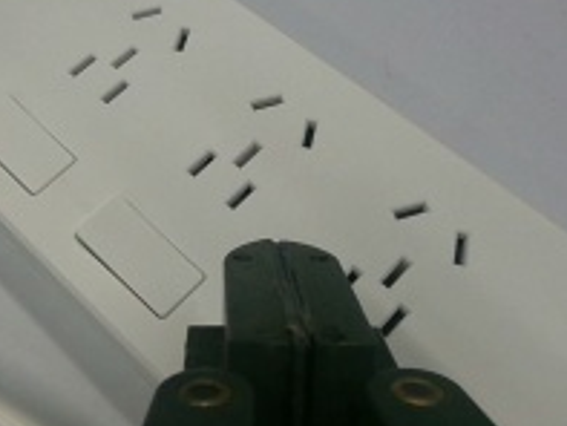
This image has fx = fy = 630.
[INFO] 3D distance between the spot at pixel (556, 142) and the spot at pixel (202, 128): 0.100 m
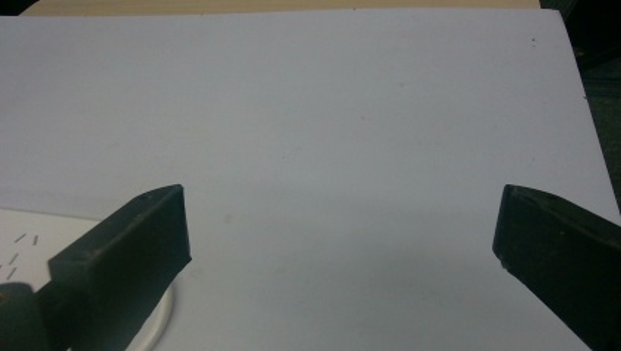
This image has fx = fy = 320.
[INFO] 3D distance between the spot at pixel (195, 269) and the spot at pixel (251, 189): 0.070 m
